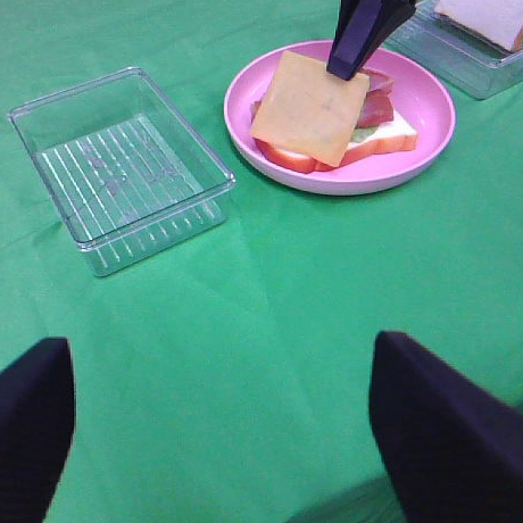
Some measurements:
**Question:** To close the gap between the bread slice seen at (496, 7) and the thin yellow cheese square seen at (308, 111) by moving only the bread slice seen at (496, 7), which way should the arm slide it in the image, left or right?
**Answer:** left

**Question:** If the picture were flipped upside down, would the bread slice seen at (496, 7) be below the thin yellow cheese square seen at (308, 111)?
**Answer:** yes

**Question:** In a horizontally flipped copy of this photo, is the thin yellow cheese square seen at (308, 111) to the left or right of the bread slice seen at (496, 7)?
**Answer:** right

